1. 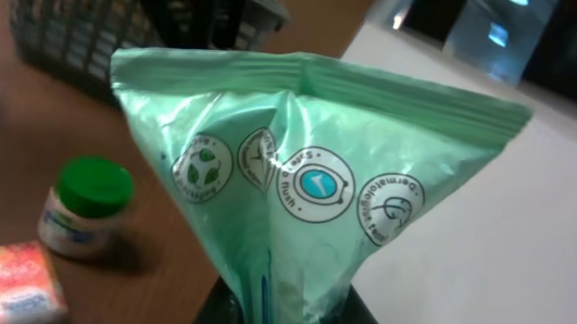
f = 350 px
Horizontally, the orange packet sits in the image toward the left.
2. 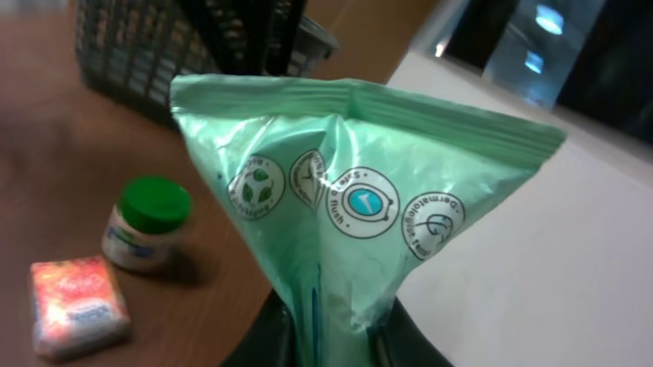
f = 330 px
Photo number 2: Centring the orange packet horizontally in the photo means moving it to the right.
